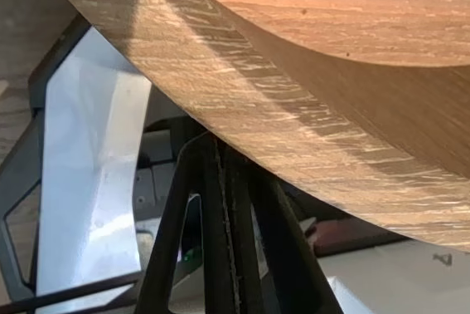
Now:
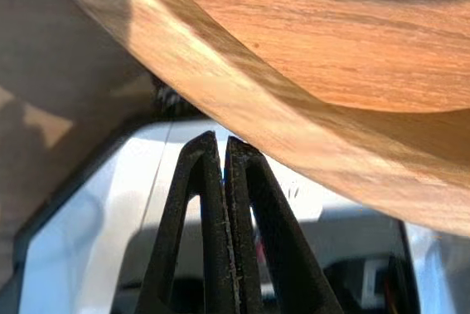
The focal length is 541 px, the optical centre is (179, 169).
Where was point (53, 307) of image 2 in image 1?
[78, 152]
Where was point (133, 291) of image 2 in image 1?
[159, 132]
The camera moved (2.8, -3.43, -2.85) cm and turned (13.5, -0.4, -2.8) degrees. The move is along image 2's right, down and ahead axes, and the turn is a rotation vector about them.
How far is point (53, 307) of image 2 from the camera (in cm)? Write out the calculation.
Same point in image 1: (78, 152)
Lens distortion: small
Without the rotation = (78, 152) rotated by (-13.5, 0.4, 2.8) degrees = (78, 276)
Shift in y = 276 - 307 = -31 px
Pixels from centre = 276 - 169 = 107 px
Depth = (focal length * move down - pixels from centre * move ahead) / shift = (541 * (-3.43) - 107 * (-2.85)) / (-31) = (-1855.63 - (-304.95)) / (-31) = -1550.68 / (-31) = 50.0 cm
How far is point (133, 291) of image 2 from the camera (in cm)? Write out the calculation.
Same point in image 1: (159, 132)
Lens distortion: small
Without the rotation = (159, 132) rotated by (-13.5, 0.4, 2.8) degrees = (161, 259)
Shift in y = 259 - 291 = -32 px
Pixels from centre = 259 - 169 = 90 px
Depth = (focal length * move down - pixels from centre * move ahead) / shift = (541 * (-3.43) - 90 * (-2.85)) / (-32) = (-1855.63 - (-256.5)) / (-32) = -1599.13 / (-32) = 50.0 cm
